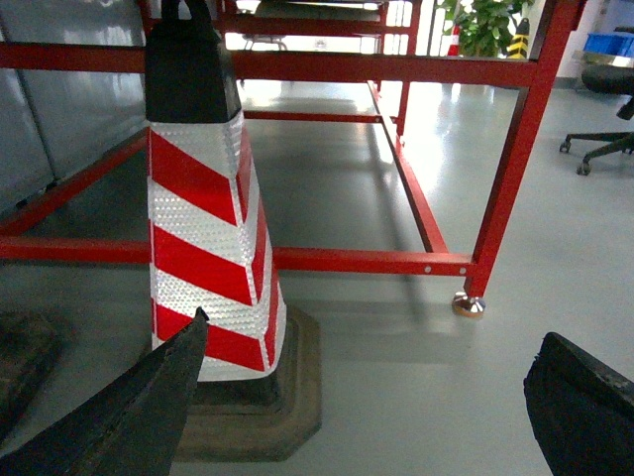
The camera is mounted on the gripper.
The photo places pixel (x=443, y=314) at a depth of 37.5 inches.
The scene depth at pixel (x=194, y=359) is 4.8 inches.
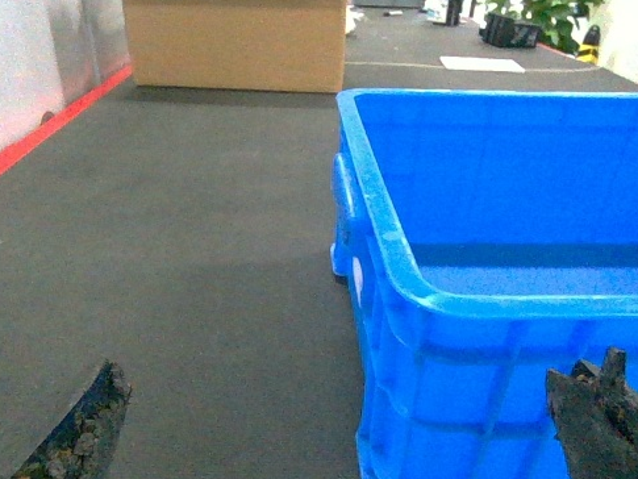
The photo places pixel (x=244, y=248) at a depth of 22.7 inches.
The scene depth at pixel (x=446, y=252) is 21.9 inches.
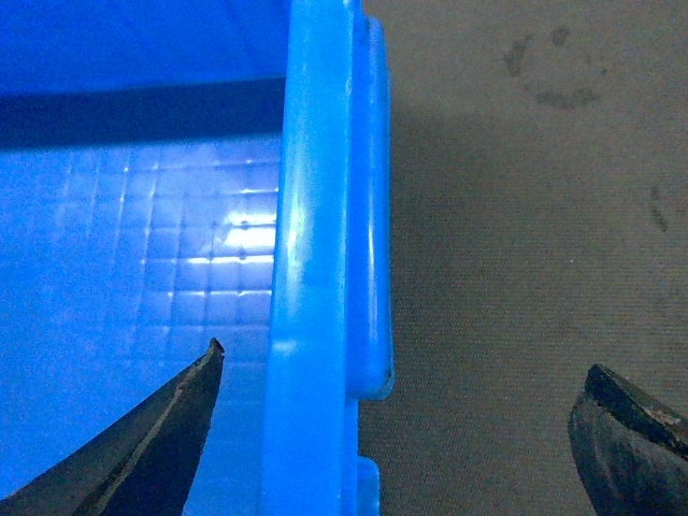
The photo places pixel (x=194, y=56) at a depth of 11.1 inches.
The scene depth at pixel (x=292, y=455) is 3.0 inches.
